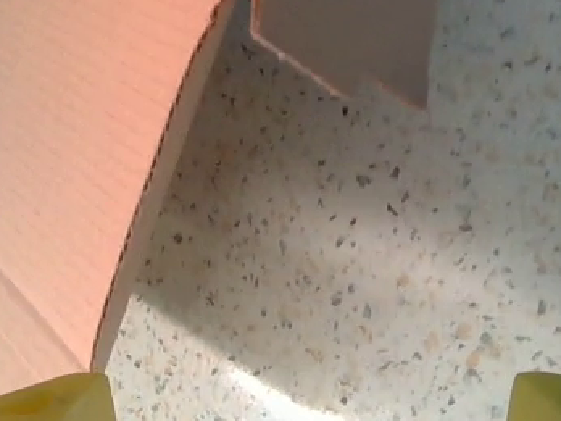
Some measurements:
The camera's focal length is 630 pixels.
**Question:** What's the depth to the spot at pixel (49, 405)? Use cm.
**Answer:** 8.2 centimeters

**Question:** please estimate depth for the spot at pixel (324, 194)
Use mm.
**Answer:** 183 millimeters

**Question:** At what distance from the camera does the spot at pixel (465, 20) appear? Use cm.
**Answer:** 16.2 centimeters

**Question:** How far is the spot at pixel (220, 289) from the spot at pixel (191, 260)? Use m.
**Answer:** 0.015 meters

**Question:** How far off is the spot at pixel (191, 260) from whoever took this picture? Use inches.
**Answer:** 8.3 inches

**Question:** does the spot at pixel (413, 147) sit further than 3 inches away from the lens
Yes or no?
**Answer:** Yes

